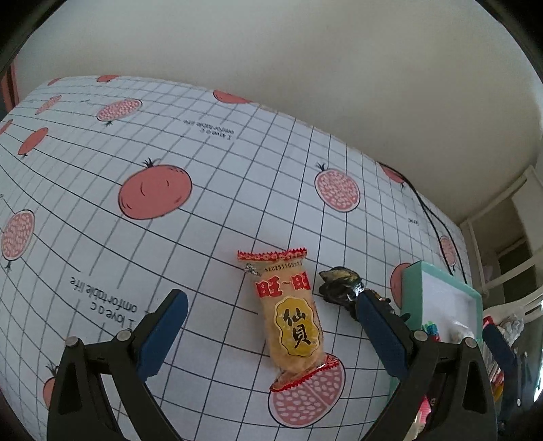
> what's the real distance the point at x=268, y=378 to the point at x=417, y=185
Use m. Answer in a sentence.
The direct distance between the point at x=268, y=378 and the point at x=417, y=185 works out to 0.494 m.
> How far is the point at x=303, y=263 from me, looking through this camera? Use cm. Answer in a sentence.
Measured from the camera, the point at x=303, y=263 is 17.9 cm away.
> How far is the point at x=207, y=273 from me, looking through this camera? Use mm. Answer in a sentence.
The distance from the camera to the point at x=207, y=273 is 150 mm.
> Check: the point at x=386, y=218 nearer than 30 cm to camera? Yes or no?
yes
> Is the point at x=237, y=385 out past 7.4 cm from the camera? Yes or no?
yes
